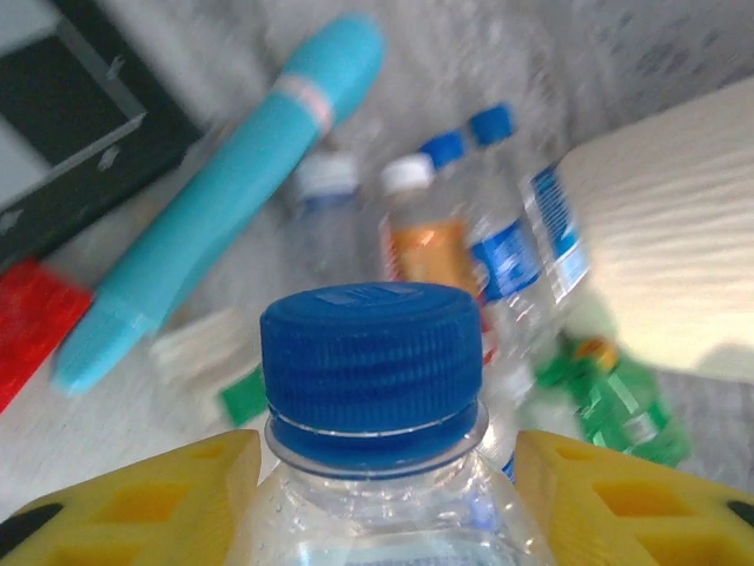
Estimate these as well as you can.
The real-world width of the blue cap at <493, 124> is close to 2.9 centimetres.
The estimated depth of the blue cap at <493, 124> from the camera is 32.1 centimetres.
